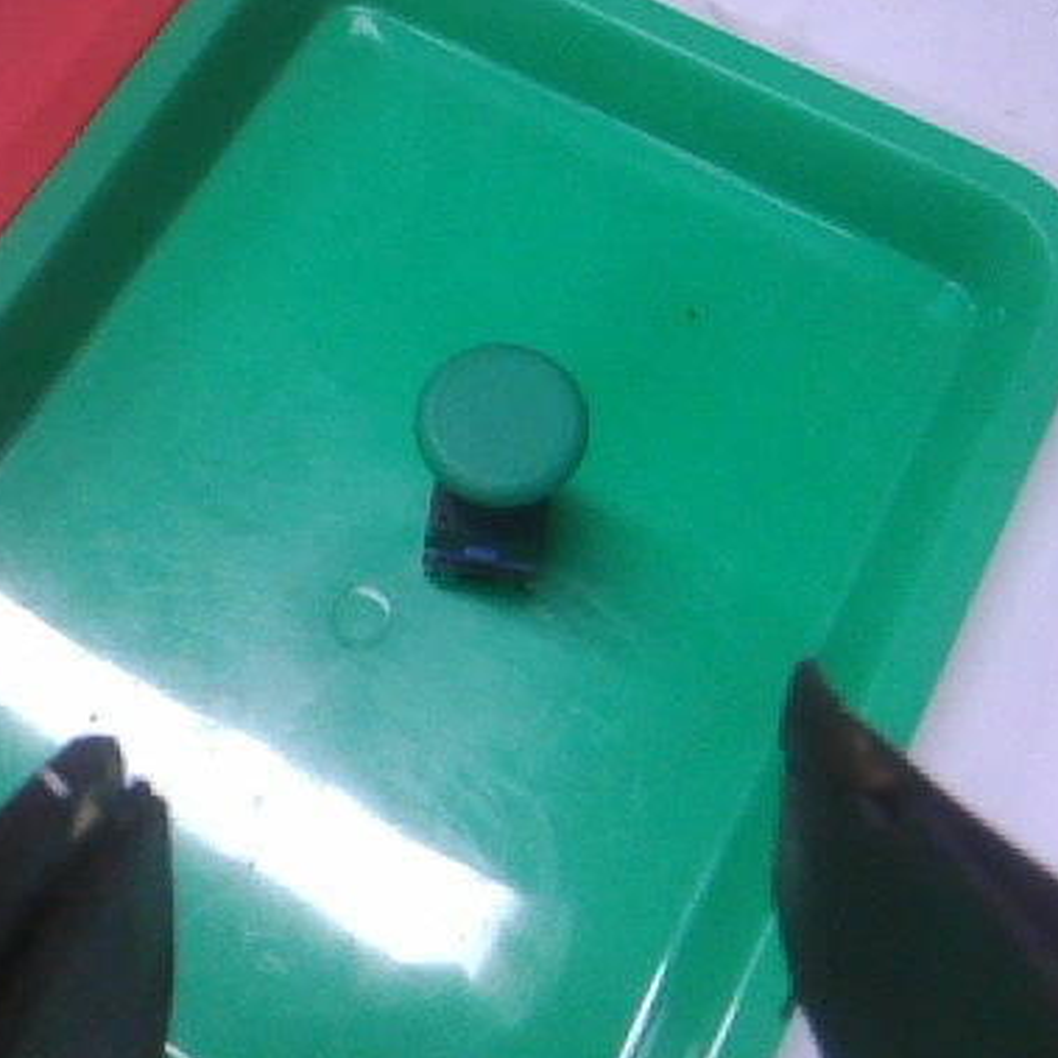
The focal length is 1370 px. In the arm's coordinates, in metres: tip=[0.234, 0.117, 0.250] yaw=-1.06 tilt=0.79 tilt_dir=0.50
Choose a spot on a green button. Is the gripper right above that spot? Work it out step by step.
Green button: pixel (498, 414)
Where the gripper would land: (464, 995)
Offset right in the image ≈ 0.009 m
Offset up in the image ≈ 0.111 m
Image right, in the arm's axes = (cos(yaw), sin(yaw)) = (cos(-1.06), sin(-1.06)) = (0.489, -0.872)
Image up, in the arm's axes = (-sin(yaw), cos(yaw)) = (0.872, 0.489)
Move = offset right * image right + offset up * image up = 0.009 * (0.489, -0.872) + 0.111 * (0.872, 0.489) = (0.101, 0.046) m
New position = tip + move = (0.234, 0.117) + (0.101, 0.046) = (0.335, 0.163) m
Distance to move = sqrt(0.101^2 + 0.046^2) = 0.111 m
Lined up (within 0.02 m)? 0.111 >= 0.02, so no
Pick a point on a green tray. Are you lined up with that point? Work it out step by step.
Green tray: pixel (127, 509)
Where the gripper would land: (464, 995)
Offset right in the image ≈ -0.087 m
Offset up in the image ≈ 0.120 m
Image right, in the arm's axes = (cos(yaw), sin(yaw)) = (cos(-1.06), sin(-1.06)) = (0.489, -0.872)
Image up, in the arm's axes = (-sin(yaw), cos(yaw)) = (0.872, 0.489)
Move = offset right * image right + offset up * image up = -0.087 * (0.489, -0.872) + 0.120 * (0.872, 0.489) = (0.062, 0.135) m
New position = tip + move = (0.234, 0.117) + (0.062, 0.135) = (0.296, 0.252) m
Distance to move = sqrt(0.062^2 + 0.135^2) = 0.149 m
Lined up (within 0.02 m)? 0.149 >= 0.02, so no
